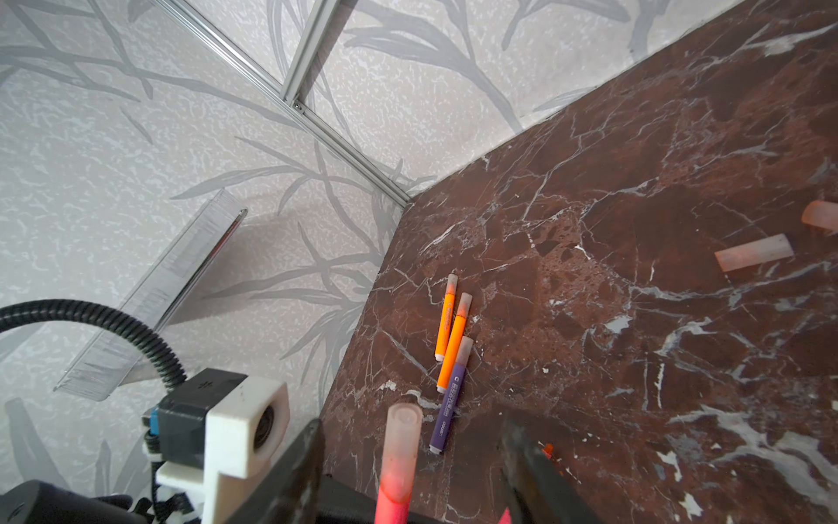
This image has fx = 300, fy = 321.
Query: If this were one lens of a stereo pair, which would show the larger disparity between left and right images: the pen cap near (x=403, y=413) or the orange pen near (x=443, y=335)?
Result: the pen cap
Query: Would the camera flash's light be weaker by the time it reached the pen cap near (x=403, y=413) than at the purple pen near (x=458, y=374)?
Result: no
